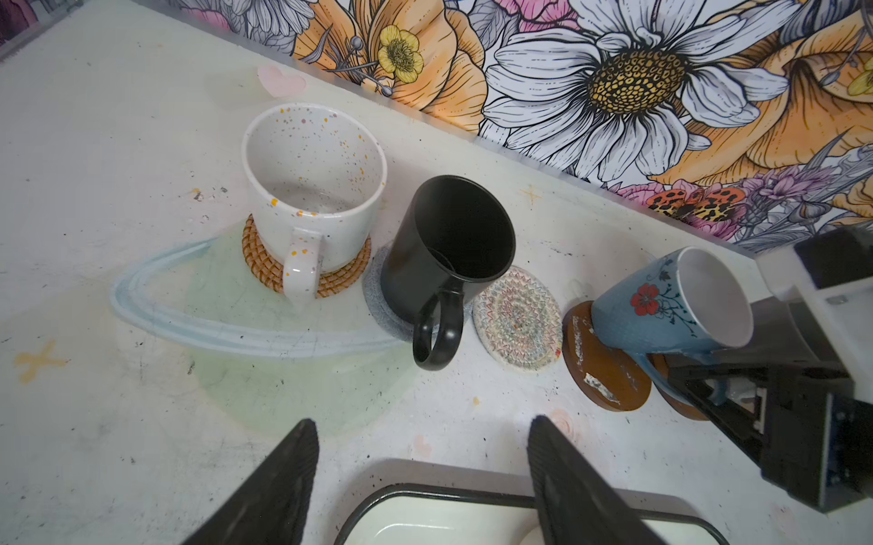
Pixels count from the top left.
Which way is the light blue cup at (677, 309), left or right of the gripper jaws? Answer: Right.
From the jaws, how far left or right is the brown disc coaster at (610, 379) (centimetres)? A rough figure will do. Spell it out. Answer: Right: nineteen centimetres.
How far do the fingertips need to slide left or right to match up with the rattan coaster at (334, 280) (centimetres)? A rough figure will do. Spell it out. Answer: Left: eight centimetres.
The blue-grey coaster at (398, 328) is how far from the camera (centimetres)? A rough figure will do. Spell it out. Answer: Twenty-seven centimetres.
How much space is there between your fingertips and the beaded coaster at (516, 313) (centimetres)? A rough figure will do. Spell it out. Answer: Twenty-four centimetres.
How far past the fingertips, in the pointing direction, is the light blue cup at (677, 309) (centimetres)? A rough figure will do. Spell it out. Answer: Fourteen centimetres.
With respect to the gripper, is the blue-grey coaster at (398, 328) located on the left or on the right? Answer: Left.
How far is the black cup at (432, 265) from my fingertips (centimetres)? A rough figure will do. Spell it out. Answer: Eleven centimetres.
